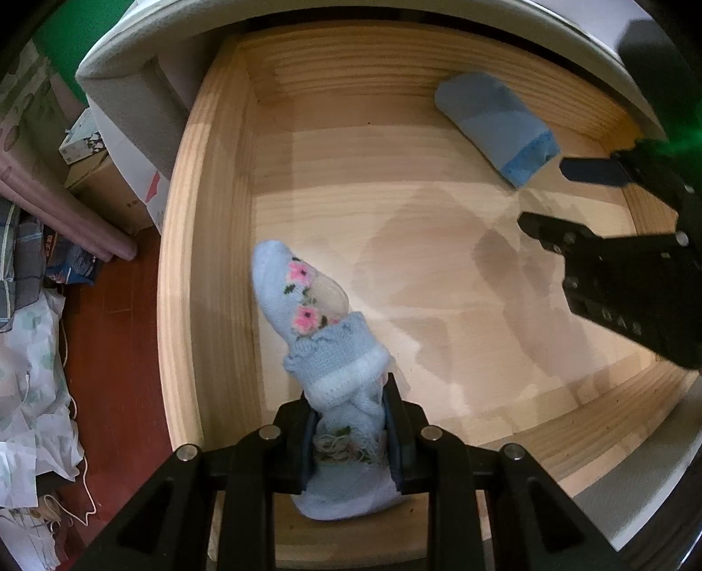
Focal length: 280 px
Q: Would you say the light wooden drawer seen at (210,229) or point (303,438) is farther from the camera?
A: Of the light wooden drawer seen at (210,229) and point (303,438), the one sitting further away is the light wooden drawer seen at (210,229).
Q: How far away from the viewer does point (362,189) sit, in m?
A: From where the picture was taken, point (362,189) is about 0.160 m away.
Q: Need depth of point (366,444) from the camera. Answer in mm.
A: The depth of point (366,444) is 79 mm.
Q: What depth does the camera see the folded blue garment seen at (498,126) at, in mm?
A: The depth of the folded blue garment seen at (498,126) is 143 mm.
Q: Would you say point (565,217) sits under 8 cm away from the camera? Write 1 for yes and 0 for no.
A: 0
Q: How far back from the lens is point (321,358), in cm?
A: From where the picture was taken, point (321,358) is about 9.4 cm away.
